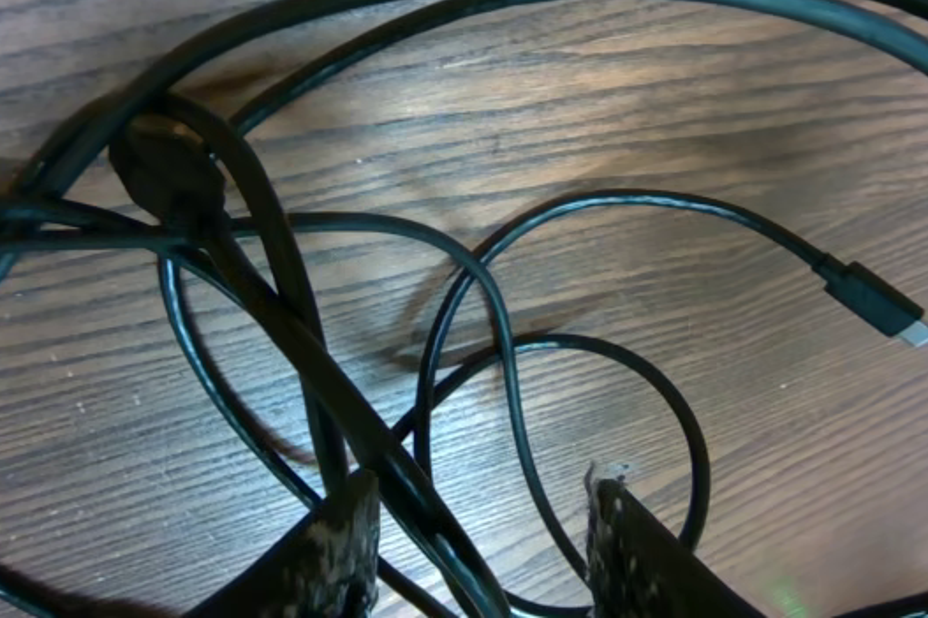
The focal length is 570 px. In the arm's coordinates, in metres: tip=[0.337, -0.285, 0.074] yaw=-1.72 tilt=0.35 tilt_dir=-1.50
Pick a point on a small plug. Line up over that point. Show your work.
Small plug: pixel (861, 291)
Spot straight below the gripper: (395, 317)
Gap right in the image ≈ 0.122 m
Gap up in the image ≈ 0.011 m
Image right, in the arm's axes = (cos(yaw), sin(yaw)) = (cos(-1.72), sin(-1.72)) = (-0.149, -0.989)
Image up, in the arm's axes = (-sin(yaw), cos(yaw)) = (0.989, -0.149)
Move = gap right × image right + gap up × image up = 0.122 × (-0.149, -0.989) + 0.011 × (0.989, -0.149) = (-0.007, -0.122) m
Goal = tip + move = (0.337, -0.285) + (-0.007, -0.122) = (0.330, -0.407) m
Distance to move = √((-0.007)² + (-0.122)²) = 0.122 m
Lined up to begin with (within 0.02 m)? 0.122 ≥ 0.02, so no
